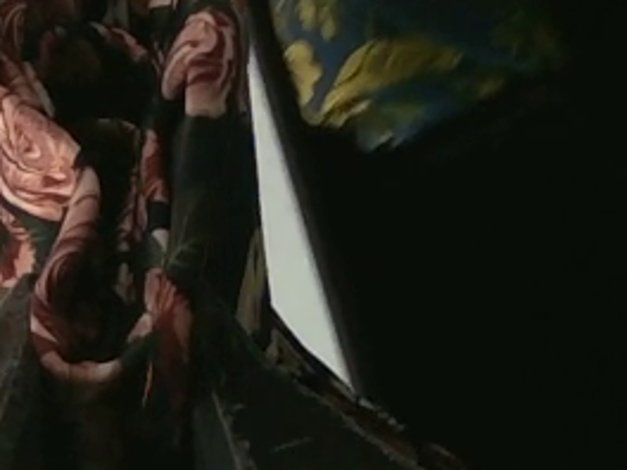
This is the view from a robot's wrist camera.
- Which is at a greater distance from the camera, the point at <328, 418> or the point at <483, 433>?
- The point at <483, 433> sits farther back.
- When you look at this picture and think about how far things are from the camera, which would you say is nearer, the point at <224, 172> or the point at <359, 98>?
- The nearer one is the point at <224, 172>.
- camera to the point at <454, 176> longer than camera to the point at <255, 426>? Reply YES or NO.
- YES
- Camera-to-point at <587, 84> range?
- Depth: 24.6 centimetres.
